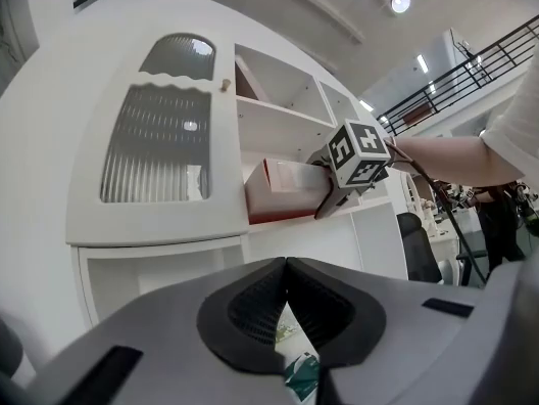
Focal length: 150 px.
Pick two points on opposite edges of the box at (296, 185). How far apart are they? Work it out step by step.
Actual span ≈ 15.7 cm
Endpoints: (245, 193), (330, 181)
Apparent span = √((330 − 245)² + (193 − 181)²) = 86 px
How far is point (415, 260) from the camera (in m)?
0.842
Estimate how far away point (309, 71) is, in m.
1.173
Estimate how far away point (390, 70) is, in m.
3.787
